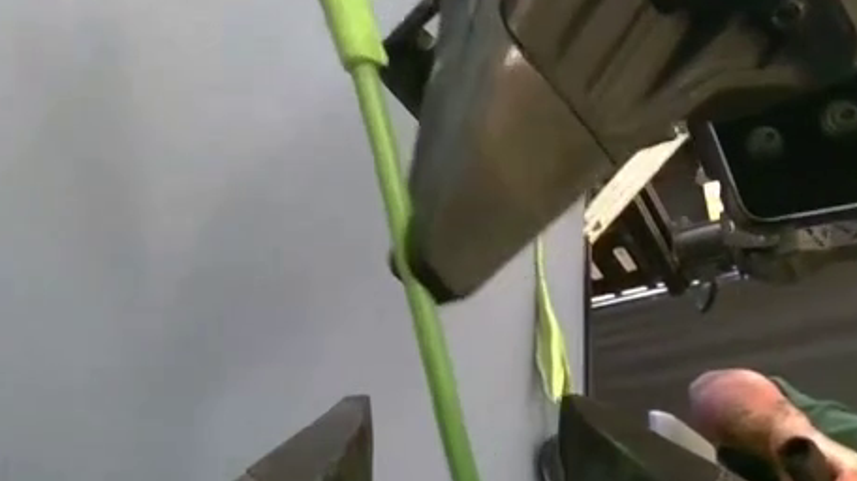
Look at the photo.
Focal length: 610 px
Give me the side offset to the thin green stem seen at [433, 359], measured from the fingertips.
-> left: 0.6 centimeters
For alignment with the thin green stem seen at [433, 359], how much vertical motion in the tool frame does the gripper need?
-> up: 1.4 centimeters
